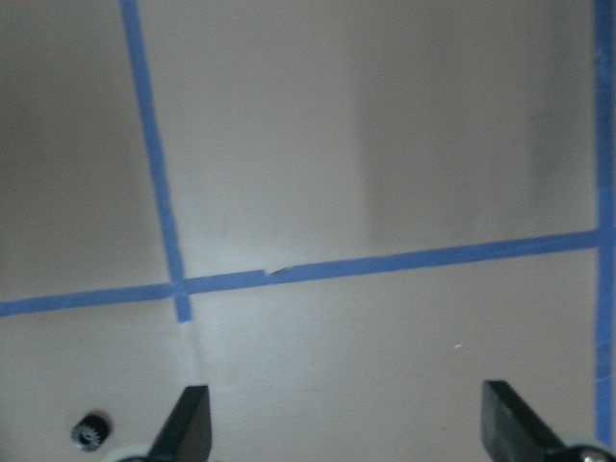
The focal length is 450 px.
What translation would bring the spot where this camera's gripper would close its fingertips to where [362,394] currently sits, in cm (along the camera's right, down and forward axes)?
(2.1, 4.4, 11.8)

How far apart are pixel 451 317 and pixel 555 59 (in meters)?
0.149

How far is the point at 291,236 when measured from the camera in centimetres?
26.1

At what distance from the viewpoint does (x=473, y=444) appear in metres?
0.278

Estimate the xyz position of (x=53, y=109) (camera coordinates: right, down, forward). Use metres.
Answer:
(-0.149, -0.071, 0.259)

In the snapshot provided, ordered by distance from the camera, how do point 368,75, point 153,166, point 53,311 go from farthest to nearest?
1. point 53,311
2. point 153,166
3. point 368,75

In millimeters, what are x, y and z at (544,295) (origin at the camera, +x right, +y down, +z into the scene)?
(133, 37, 254)

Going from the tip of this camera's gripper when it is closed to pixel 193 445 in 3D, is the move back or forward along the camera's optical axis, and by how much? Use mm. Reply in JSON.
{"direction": "back", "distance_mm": 35}

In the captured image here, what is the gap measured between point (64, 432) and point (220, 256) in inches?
6.85

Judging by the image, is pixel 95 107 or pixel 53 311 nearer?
pixel 95 107

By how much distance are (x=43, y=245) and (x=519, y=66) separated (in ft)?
0.963

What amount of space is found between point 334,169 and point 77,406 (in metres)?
0.234

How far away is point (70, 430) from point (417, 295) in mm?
251

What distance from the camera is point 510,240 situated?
24.9cm

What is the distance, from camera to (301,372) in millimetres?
279

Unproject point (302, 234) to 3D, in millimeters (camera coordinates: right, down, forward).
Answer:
(-4, 2, 260)

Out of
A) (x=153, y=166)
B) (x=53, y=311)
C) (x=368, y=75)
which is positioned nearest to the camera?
(x=368, y=75)

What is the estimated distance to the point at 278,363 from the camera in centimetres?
27.9

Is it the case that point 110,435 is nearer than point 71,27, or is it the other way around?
point 71,27

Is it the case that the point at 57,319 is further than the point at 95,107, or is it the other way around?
the point at 57,319

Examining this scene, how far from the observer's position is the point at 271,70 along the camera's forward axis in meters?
0.243

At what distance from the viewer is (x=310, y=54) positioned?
0.785 ft

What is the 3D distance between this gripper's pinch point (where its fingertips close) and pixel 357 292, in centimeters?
10.8

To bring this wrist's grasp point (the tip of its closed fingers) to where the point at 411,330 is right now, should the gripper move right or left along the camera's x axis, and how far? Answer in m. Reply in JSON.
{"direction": "right", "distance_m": 0.048}

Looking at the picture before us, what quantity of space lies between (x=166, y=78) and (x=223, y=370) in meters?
0.178

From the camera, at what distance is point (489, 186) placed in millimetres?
244

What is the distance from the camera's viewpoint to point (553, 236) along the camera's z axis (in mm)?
247
